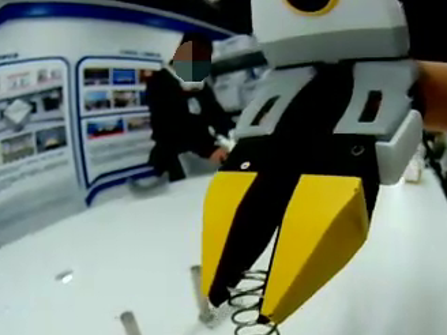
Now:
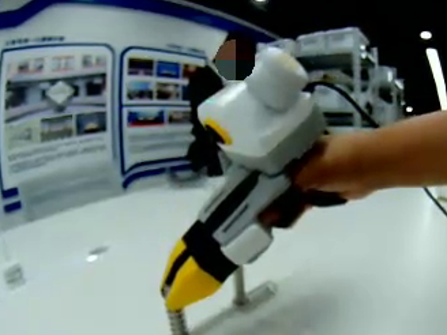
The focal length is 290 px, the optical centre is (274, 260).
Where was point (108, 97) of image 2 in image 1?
[66, 110]
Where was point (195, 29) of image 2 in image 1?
[149, 33]
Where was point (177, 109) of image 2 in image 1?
[136, 116]
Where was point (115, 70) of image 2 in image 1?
[71, 82]
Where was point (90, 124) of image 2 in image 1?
[50, 140]
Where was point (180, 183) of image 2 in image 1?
[143, 191]
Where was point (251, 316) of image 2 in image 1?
[216, 332]
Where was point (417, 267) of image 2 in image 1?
[389, 258]
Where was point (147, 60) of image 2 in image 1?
[103, 69]
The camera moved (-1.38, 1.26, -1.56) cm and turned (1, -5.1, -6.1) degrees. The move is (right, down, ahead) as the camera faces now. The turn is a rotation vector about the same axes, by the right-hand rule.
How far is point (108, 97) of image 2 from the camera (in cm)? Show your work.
In image 1: (66, 110)
Lens distortion: too large to triangulate
Depth by eye ≈ 168.9 cm
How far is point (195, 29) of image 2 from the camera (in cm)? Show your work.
In image 1: (149, 33)
Lens distortion: too large to triangulate
Depth by eye ≈ 206.5 cm
